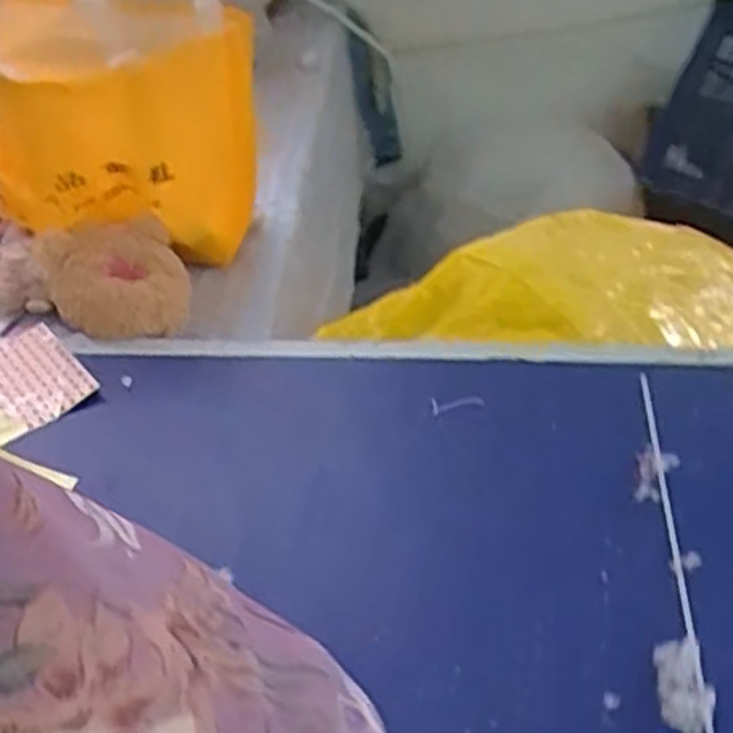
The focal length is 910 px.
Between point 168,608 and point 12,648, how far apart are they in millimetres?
58

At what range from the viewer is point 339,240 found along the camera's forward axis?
1.19m

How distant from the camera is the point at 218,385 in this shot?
704 millimetres

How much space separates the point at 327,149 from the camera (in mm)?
1209

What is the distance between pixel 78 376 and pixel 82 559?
1.563ft

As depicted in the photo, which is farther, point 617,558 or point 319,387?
point 319,387

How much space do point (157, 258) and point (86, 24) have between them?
0.21 metres

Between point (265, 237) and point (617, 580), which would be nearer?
point (617, 580)

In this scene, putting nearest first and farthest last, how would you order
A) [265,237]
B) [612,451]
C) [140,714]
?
[140,714] < [612,451] < [265,237]

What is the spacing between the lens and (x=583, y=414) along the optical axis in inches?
25.91

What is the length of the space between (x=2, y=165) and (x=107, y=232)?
0.13 metres

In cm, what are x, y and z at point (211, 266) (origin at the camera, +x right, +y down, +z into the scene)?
(-15.1, -9.7, 88.4)

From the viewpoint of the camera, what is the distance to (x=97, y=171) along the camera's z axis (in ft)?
2.51

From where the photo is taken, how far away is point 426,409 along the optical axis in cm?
66.8

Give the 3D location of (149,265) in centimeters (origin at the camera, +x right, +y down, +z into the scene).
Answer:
(-19.1, -8.9, 79.4)

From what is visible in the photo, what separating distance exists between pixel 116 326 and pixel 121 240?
0.10 m

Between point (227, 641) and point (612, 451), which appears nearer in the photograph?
point (227, 641)

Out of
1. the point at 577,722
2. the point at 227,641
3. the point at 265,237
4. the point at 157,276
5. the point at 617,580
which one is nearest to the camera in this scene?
the point at 227,641

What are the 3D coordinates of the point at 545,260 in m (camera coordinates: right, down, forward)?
(0.171, -0.102, 0.879)

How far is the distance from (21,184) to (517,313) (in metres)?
0.46

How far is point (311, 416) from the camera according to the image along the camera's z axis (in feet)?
2.26

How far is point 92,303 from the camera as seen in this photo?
74.0 cm

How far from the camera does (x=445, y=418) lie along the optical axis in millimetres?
661
